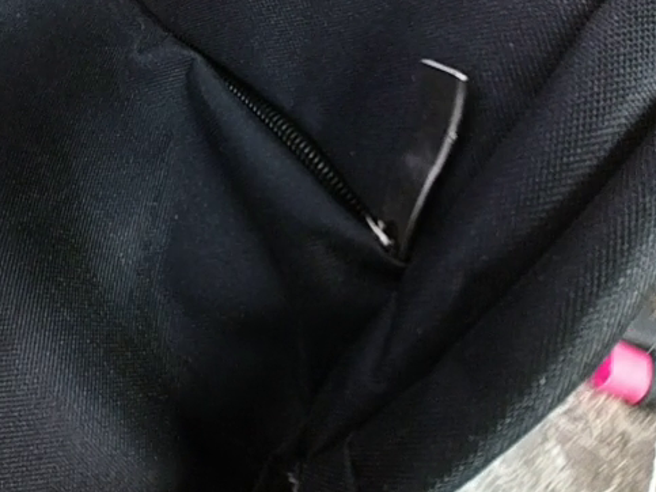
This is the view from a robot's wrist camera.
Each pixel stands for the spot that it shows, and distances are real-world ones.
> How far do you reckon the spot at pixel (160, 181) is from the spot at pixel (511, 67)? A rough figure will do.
Around 8 centimetres, point to point.
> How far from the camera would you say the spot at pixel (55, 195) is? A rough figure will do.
About 9 centimetres from the camera.
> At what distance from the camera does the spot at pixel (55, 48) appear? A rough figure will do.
Close to 9 centimetres.
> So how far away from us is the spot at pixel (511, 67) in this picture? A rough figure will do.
I'd estimate 7 centimetres.
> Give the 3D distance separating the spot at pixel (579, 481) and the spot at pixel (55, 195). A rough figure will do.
Just about 24 centimetres.
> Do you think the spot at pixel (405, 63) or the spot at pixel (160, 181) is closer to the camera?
It's the spot at pixel (405, 63).
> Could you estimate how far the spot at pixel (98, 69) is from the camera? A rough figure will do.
It's about 10 centimetres away.
